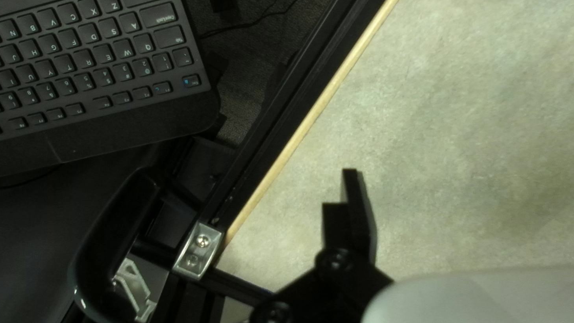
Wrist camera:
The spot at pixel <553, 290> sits 7.4 centimetres from the camera.
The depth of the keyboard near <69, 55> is 38.6 centimetres.
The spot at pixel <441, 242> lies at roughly 27.8 centimetres from the camera.
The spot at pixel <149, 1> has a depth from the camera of 36.3 centimetres.
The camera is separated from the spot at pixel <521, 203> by 26.2 centimetres.
